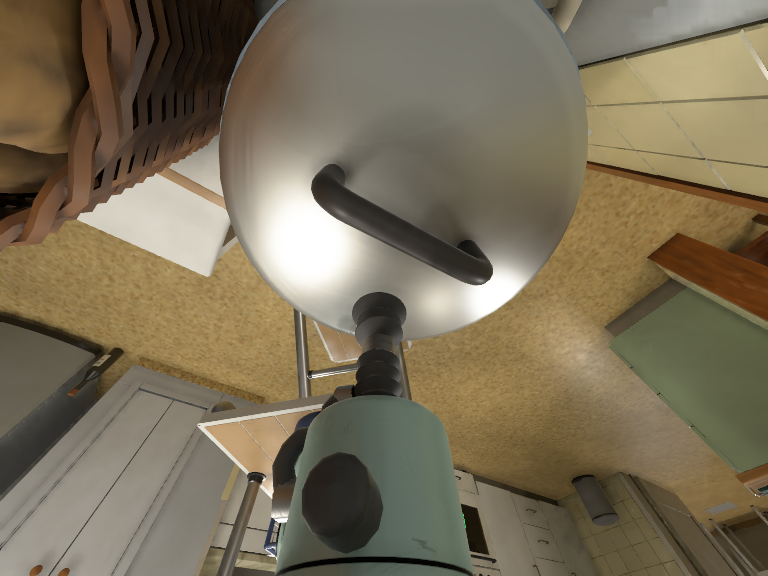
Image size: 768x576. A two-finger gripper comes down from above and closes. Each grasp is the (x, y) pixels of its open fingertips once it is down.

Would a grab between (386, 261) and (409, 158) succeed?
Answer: Yes

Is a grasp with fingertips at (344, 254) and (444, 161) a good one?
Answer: Yes

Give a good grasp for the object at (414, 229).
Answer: [[386, 247], [422, 186]]

